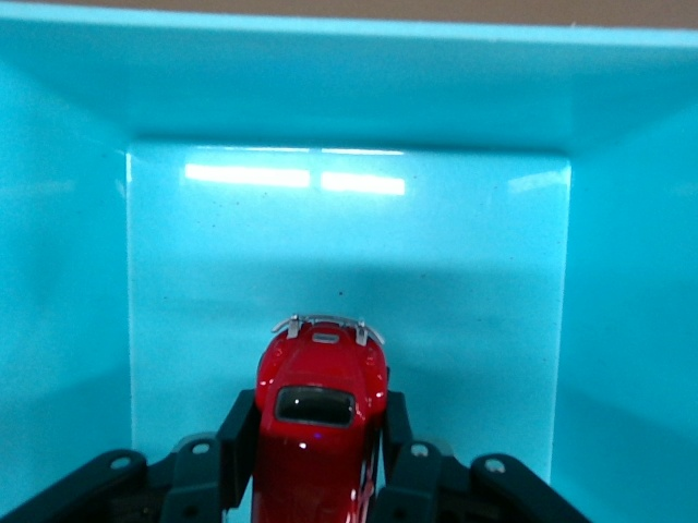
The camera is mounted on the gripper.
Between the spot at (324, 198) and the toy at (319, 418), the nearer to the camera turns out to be the toy at (319, 418).
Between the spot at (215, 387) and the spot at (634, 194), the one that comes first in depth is the spot at (634, 194).
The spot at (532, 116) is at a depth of 154 mm.
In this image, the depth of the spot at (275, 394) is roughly 128 mm.
